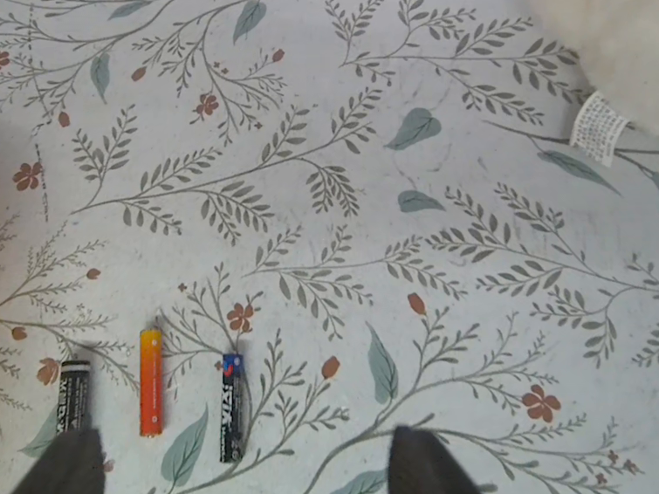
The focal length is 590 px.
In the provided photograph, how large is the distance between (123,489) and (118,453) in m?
0.014

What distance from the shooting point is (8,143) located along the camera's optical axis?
0.315m

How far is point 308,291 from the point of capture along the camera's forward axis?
301mm

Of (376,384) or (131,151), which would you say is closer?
(376,384)

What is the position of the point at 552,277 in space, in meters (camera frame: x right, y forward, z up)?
(0.104, 0.307, -0.011)

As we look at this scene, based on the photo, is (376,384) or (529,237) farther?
(529,237)

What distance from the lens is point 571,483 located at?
285mm

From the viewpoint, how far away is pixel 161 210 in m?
0.308

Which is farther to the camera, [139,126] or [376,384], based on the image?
[139,126]

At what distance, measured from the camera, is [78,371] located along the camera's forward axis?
275mm

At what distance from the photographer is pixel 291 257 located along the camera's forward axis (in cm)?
30.5

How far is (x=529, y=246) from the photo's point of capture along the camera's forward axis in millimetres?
311

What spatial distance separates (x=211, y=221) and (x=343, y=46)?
125mm

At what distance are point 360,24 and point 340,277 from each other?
0.145 metres

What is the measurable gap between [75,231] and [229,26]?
14.6cm

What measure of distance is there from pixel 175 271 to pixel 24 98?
0.141 metres

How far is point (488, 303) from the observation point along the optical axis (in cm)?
30.3

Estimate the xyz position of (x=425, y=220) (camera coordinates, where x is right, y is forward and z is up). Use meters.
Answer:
(0.047, 0.312, 0.015)

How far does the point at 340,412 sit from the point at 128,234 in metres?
0.134

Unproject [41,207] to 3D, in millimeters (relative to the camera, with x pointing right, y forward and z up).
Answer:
(-160, 306, 20)

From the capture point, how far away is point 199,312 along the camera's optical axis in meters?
0.296
